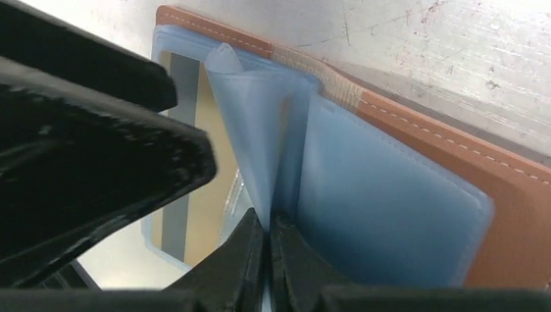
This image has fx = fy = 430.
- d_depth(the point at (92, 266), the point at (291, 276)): 19.9 cm
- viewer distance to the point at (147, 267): 23.2 cm
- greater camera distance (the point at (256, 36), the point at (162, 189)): The point at (256, 36)
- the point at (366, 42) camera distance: 11.9 cm
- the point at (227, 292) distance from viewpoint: 7.6 cm
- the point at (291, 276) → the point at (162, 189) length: 3.5 cm
